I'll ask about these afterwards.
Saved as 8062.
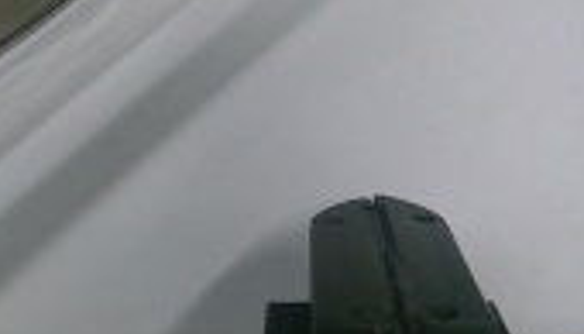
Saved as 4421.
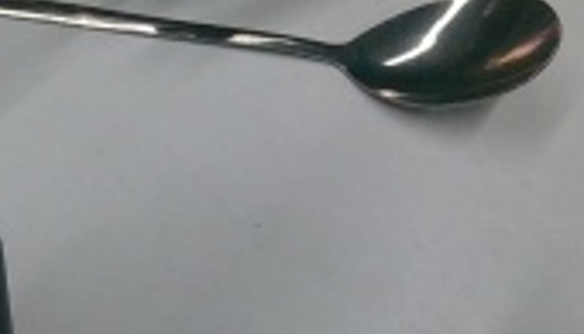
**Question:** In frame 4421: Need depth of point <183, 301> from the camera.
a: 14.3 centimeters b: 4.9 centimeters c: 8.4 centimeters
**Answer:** a

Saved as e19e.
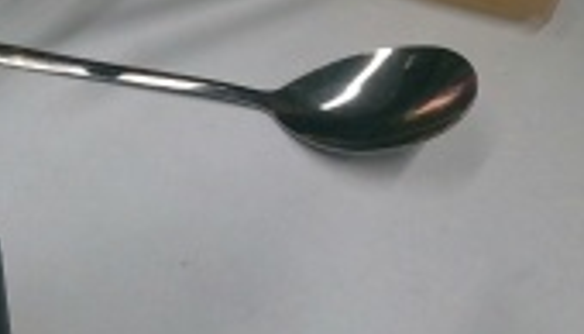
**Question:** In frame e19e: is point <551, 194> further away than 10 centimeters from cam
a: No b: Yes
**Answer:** b

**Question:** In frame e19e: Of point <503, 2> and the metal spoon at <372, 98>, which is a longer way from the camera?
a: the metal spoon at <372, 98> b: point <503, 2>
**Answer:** b

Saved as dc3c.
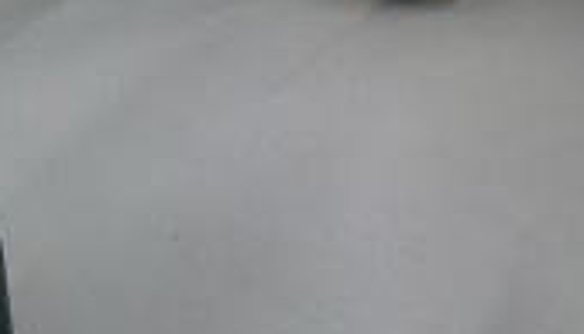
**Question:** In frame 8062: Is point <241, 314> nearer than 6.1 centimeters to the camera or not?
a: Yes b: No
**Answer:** b

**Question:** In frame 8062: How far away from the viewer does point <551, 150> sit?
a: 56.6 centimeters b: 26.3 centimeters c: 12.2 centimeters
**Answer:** c

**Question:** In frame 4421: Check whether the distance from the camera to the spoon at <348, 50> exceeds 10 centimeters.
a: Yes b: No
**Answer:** a

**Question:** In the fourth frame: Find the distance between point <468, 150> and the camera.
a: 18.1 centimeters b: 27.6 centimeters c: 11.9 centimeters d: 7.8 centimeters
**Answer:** a

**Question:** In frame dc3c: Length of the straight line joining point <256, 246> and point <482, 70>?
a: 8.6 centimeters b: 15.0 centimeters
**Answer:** a

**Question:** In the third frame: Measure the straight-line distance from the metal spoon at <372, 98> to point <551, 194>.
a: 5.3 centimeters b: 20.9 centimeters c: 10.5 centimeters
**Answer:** a

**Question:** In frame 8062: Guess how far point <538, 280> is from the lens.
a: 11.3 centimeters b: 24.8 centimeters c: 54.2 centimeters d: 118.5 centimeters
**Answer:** a

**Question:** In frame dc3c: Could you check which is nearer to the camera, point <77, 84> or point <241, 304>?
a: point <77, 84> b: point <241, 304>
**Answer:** b

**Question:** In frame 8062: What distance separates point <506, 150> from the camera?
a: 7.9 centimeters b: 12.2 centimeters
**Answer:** b

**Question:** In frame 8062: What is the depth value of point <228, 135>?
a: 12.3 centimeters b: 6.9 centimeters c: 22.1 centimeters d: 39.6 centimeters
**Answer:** a

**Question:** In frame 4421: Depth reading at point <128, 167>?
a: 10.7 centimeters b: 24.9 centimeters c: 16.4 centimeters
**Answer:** c

